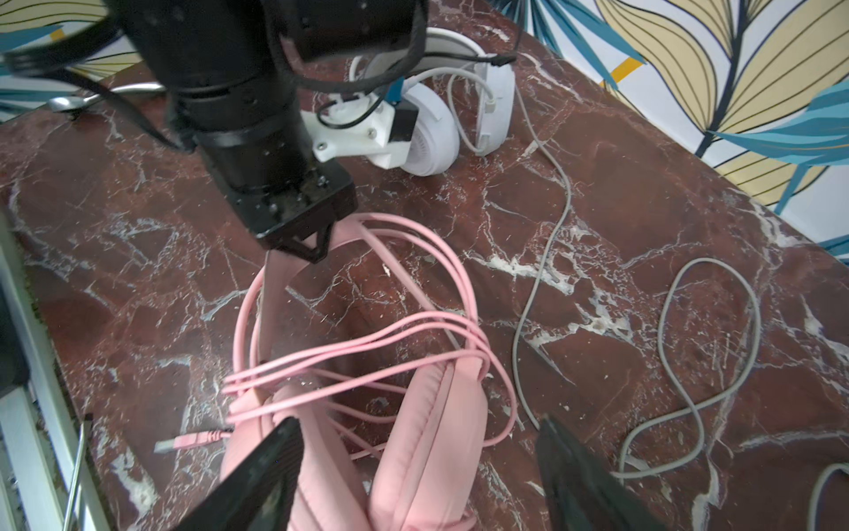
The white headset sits 10.3in from the gripper's fingertips.
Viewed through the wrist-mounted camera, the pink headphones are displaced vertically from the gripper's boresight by 3.0in down.
